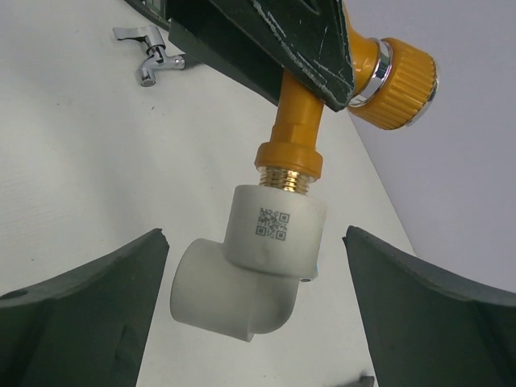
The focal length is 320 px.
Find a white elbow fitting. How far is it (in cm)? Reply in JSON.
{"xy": [235, 285], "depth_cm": 11.9}
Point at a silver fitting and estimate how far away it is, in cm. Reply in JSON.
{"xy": [384, 64], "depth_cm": 13.1}
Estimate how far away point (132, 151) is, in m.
0.39
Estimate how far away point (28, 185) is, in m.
0.32
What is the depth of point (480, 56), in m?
0.49
